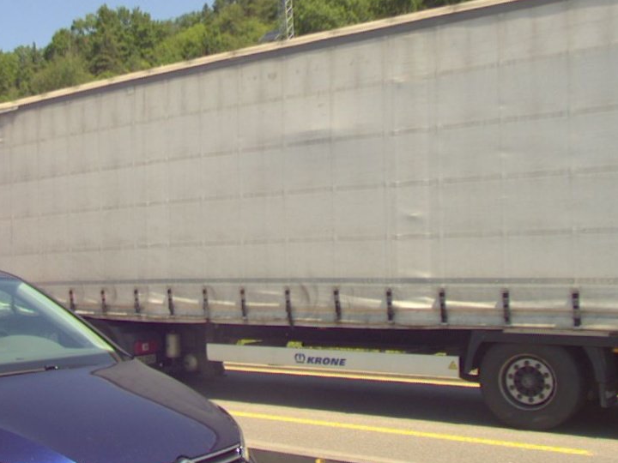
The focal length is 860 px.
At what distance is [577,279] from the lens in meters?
8.21

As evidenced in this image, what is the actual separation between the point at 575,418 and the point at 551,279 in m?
1.35

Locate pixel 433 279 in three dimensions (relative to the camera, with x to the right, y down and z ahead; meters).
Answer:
(1.17, 0.47, 8.84)

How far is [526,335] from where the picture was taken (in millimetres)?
8636

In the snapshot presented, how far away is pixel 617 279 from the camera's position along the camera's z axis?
8052mm

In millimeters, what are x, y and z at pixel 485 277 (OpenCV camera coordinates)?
(1605, 431, 8587)

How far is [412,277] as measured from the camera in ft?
29.4

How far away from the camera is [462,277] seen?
8.70m

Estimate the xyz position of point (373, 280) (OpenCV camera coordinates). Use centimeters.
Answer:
(63, 50, 913)

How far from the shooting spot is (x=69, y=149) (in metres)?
11.4

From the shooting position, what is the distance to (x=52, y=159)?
11557 mm

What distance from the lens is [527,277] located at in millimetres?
8402

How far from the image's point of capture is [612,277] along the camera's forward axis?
8075 mm
